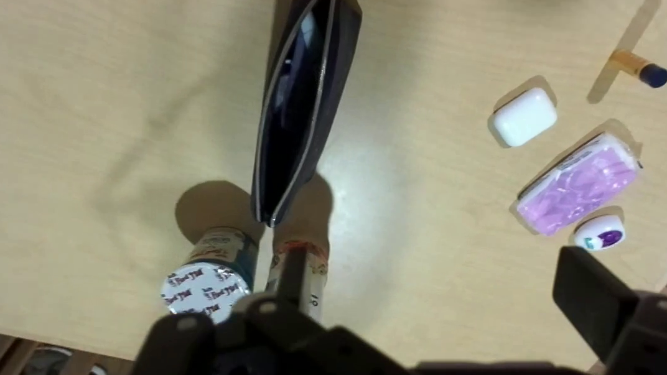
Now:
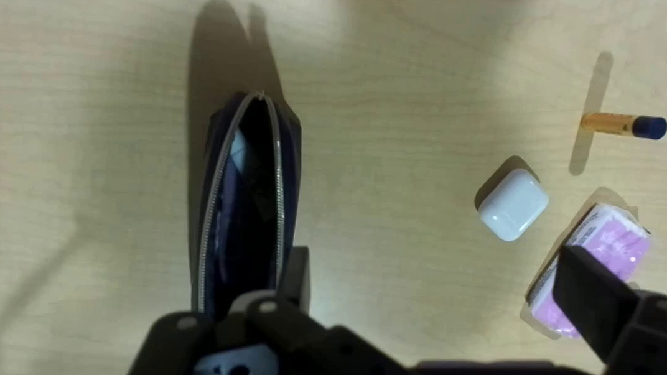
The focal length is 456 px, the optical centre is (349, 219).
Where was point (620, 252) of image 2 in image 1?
[607, 178]
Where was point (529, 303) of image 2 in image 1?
[519, 200]
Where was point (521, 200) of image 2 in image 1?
[533, 115]
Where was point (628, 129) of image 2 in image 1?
[637, 73]
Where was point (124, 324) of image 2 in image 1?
[211, 141]
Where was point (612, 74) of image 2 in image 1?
[656, 17]
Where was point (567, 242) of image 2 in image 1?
[565, 160]
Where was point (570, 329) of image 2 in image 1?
[546, 228]
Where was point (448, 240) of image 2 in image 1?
[463, 135]
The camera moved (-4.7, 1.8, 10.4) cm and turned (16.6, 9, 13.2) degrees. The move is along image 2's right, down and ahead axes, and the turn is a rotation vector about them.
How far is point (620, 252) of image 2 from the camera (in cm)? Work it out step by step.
Match in image 1: (607, 178)
Lens distortion: small
Corrected for the turn = (607, 178) rotated by (-16.6, -9, -13.2) degrees = (519, 262)
Shift in x = 519 − 620 = -101 px
Pixels from centre = 519 − 349 = 170 px
Depth = (focal length × move right − pixels from centre × move ahead) ÷ shift = (456 × (-4.7) − 170 × 10.4) ÷ (-101) = (-2143.2 − 1768) ÷ (-101) = -3911.2 ÷ (-101) = 38.7 cm
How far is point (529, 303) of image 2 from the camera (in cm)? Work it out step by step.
Match in image 1: (519, 200)
Lens distortion: small
Corrected for the turn = (519, 200) rotated by (-16.6, -9, -13.2) degrees = (450, 302)
Shift in x = 450 − 529 = -79 px
Pixels from centre = 450 − 349 = 101 px
Depth = (focal length × move right − pixels from centre × move ahead) ÷ shift = (456 × (-4.7) − 101 × 10.4) ÷ (-79) = (-2143.2 − 1050.4) ÷ (-79) = -3193.6 ÷ (-79) = 40.4 cm
